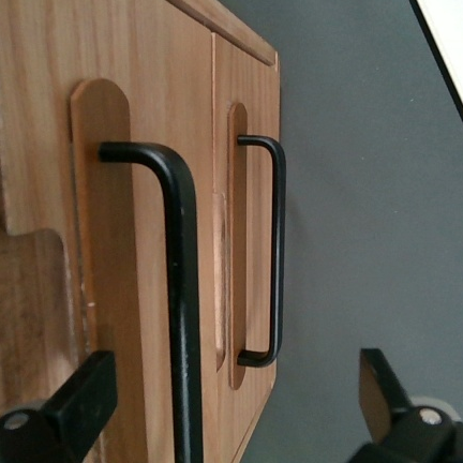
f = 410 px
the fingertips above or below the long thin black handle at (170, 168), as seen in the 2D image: below
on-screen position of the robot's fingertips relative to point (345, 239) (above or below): below
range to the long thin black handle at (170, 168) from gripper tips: 7.4 cm
